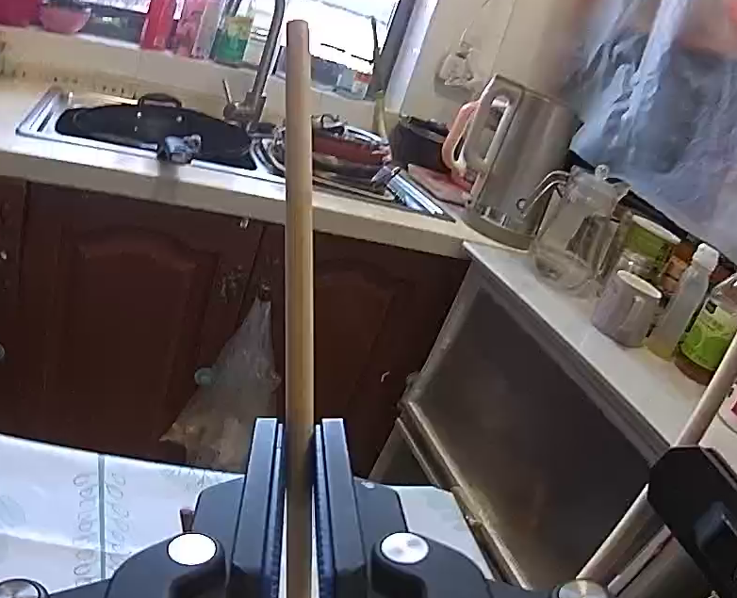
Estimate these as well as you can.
<question>From where this photo was taken, how far away is the surface at [238, 171], in millimeters? Number only.</question>
<answer>899</answer>
<question>Is the separation between the surface at [454, 95] and the camera under 3200 mm? True or false?</question>
<answer>true</answer>
<question>From the camera, how far is the surface at [250, 155], in millimeters? Number only.</question>
<answer>1000</answer>
<question>How far away from the viewer does the surface at [184, 179] sit, in millimeters? Number only.</question>
<answer>784</answer>
<question>Give me the depth of the surface at [380, 189]. Answer in millimeters. Number only.</question>
<answer>1099</answer>
<question>Guess how far the surface at [194, 592] is from the lens. Answer in millimeters. Number only.</question>
<answer>73</answer>
<question>Can you tell how far the surface at [431, 218] is from the camera, in millimeters? Number only.</question>
<answer>1066</answer>
